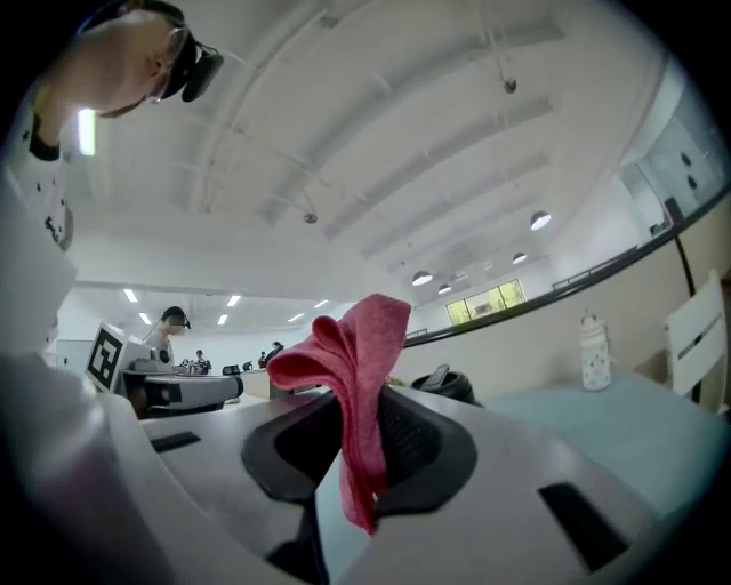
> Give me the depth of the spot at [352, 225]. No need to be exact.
12 ft.
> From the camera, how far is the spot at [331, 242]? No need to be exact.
13 ft.
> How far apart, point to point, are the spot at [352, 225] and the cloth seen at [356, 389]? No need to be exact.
13 ft.
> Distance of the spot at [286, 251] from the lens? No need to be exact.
10 ft.
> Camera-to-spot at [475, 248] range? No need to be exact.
17 ft.
